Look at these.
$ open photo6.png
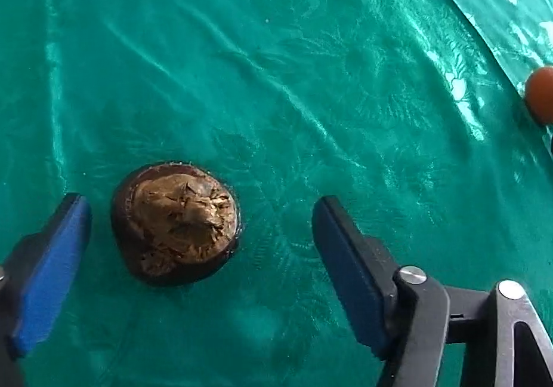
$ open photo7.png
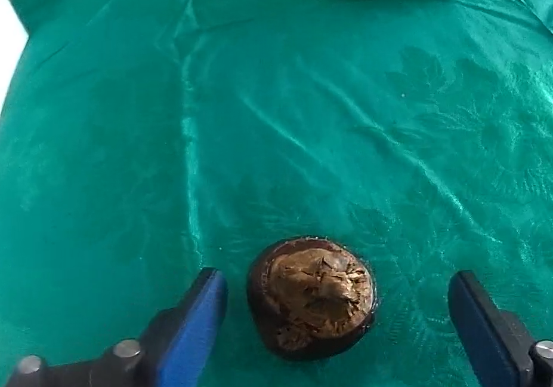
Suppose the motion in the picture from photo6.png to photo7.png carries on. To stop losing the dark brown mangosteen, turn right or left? right
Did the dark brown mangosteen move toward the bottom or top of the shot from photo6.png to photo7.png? bottom
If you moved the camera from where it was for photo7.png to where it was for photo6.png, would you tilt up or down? down
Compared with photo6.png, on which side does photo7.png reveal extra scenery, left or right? left
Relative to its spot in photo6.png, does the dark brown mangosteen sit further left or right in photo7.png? right
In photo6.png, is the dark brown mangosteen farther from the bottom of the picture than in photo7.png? yes
